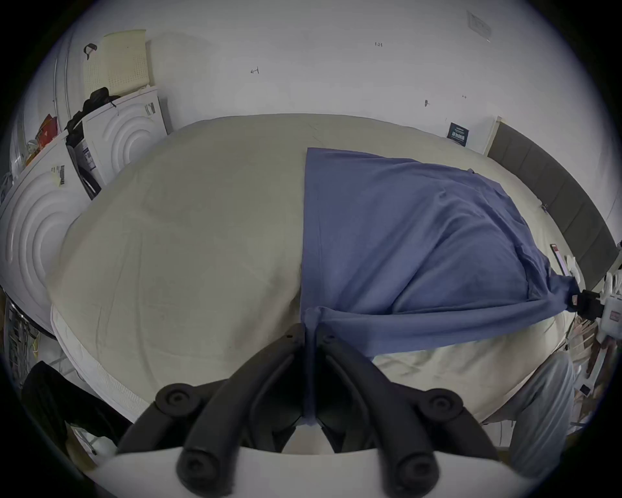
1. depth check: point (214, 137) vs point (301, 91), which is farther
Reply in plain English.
Between point (301, 91) and point (214, 137), the one that lies farther from the camera is point (301, 91).
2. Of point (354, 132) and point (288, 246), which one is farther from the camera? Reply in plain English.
Seen from the camera, of point (288, 246) and point (354, 132) the further one is point (354, 132).
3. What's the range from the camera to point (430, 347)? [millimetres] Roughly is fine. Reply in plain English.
Measured from the camera, point (430, 347) is 136mm away.
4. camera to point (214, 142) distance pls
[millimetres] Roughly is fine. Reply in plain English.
The photo places point (214, 142) at a depth of 468mm.
